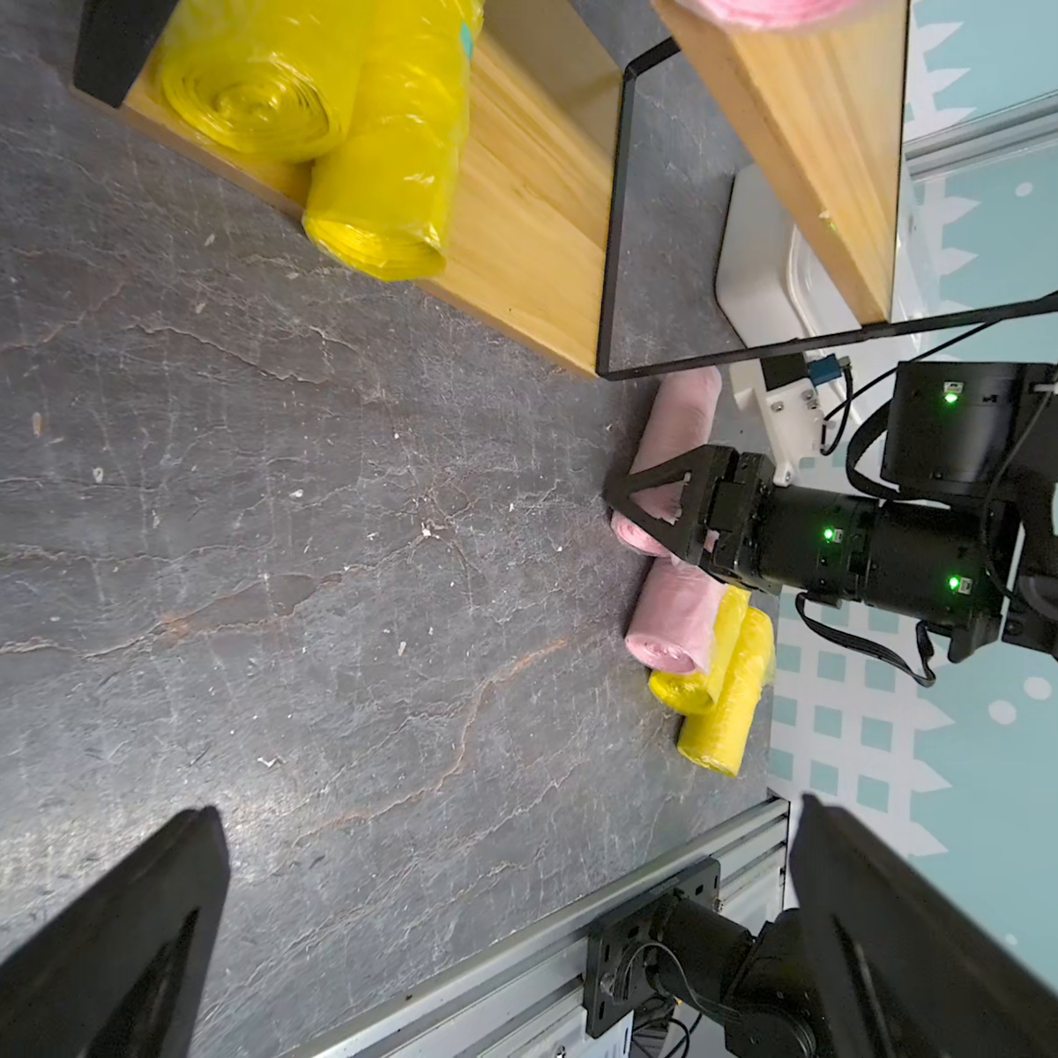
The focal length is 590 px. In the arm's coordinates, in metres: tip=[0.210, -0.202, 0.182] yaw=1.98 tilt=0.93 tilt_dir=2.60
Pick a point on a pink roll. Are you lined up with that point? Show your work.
Pink roll: pixel (672, 629)
Spot straight below the gripper: (153, 673)
Error right in the picture ≈ 0.306 m
Error up in the picture ≈ -0.018 m, ignoring height (the point only appears above the landing spot because of the viewpoint)
Picture right, in the arm's axes = (cos(yaw), sin(yaw)) = (cos(1.98), sin(1.98)) = (-0.398, 0.917)
Picture up, in the arm's axes = (-sin(yaw), cos(yaw)) = (-0.917, -0.398)
Move = error right × picture right + error up × picture up = 0.306 × (-0.398, 0.917) + (-0.018) × (-0.917, -0.398) = (-0.105, 0.288) m
New position = tip + move = (0.210, -0.202) + (-0.105, 0.288) = (0.105, 0.086) m
Distance to move = √((-0.105)² + 0.288²) = 0.307 m
Lined up (within 0.02 m)? 0.307 ≥ 0.02, so no
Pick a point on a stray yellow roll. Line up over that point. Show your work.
Stray yellow roll: pixel (713, 736)
Spot straight below the gripper: (153, 673)
Error right in the picture ≈ 0.385 m
Error up in the picture ≈ -0.107 m
Picture right, in the arm's axes = (cos(yaw), sin(yaw)) = (cos(1.98), sin(1.98)) = (-0.398, 0.917)
Picture up, in the arm's axes = (-sin(yaw), cos(yaw)) = (-0.917, -0.398)
Move = error right × picture right + error up × picture up = 0.385 × (-0.398, 0.917) + (-0.107) × (-0.917, -0.398) = (-0.055, 0.396) m
New position = tip + move = (0.210, -0.202) + (-0.055, 0.396) = (0.155, 0.194) m
Distance to move = √((-0.055)² + 0.396²) = 0.400 m
Lined up to begin with (within 0.02 m)? 0.400 ≥ 0.02, so no
